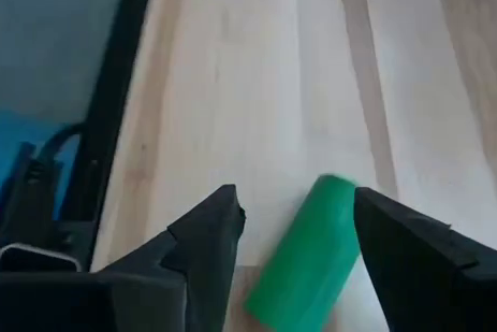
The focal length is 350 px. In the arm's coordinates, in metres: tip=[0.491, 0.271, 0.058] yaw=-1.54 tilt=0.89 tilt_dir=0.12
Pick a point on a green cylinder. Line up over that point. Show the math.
Green cylinder: at (308, 251)
Going straight down, the gripper lands at: (300, 225)
Offset right in the picture: about 0.003 m
Offset up in the picture: about -0.010 m
Picture right, in the arm's axes = (cos(yaw), sin(yaw)) = (cos(-1.54), sin(-1.54)) = (0.031, -1.000)
Picture up, in the arm's axes = (-sin(yaw), cos(yaw)) = (1.000, 0.031)
Move = offset right * picture right + offset up * picture up = 0.003 * (0.031, -1.000) + (-0.010) * (1.000, 0.031) = (-0.010, -0.003) m
New position = tip + move = (0.491, 0.271) + (-0.010, -0.003) = (0.481, 0.268) m
Distance to move = sqrt((-0.010)^2 + (-0.003)^2) = 0.010 m
Already lined up (within 0.02 m)? 0.010 < 0.02, so yes
